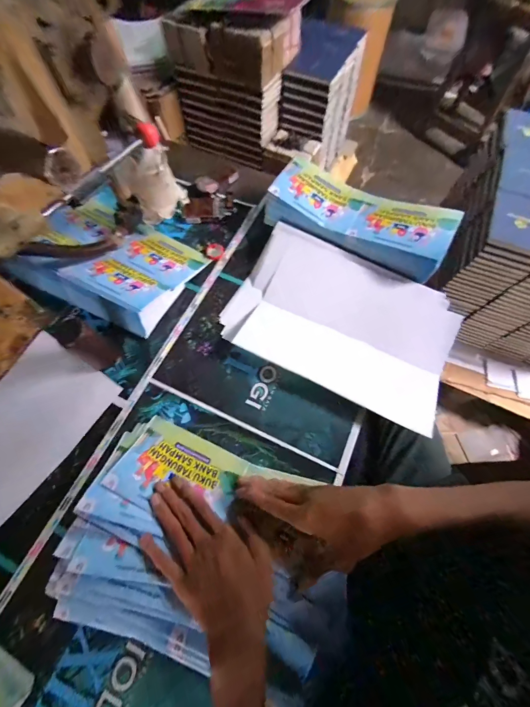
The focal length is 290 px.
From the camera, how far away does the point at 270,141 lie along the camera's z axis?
131.3 centimetres

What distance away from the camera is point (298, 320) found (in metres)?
0.489

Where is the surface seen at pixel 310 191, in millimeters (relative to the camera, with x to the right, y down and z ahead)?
(81, -288, 515)

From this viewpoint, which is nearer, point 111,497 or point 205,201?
point 111,497

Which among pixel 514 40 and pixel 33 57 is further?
pixel 514 40

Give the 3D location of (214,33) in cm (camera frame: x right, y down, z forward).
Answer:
(-19.0, -120.7, 109.5)

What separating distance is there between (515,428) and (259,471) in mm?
1224

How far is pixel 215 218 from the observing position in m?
0.562

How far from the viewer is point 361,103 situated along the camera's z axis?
2029 mm

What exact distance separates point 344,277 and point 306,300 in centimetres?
7.5

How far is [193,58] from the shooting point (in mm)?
1180

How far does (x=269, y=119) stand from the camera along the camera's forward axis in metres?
1.268

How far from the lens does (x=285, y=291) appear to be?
516 millimetres

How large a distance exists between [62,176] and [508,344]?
4.687ft

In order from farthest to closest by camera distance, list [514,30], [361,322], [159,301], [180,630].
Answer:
[514,30]
[361,322]
[159,301]
[180,630]

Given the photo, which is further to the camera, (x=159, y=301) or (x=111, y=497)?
(x=159, y=301)

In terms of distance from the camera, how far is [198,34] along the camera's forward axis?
44.02 inches

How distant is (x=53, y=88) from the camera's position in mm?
290

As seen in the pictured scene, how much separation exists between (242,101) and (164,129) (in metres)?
0.383

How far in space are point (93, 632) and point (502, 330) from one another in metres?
1.363

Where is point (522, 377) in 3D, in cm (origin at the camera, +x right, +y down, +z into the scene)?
(108.0, 10.0, 121.3)

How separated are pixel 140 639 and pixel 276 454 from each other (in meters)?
0.251

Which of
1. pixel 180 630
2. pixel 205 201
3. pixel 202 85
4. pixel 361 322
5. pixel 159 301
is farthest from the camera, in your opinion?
pixel 202 85
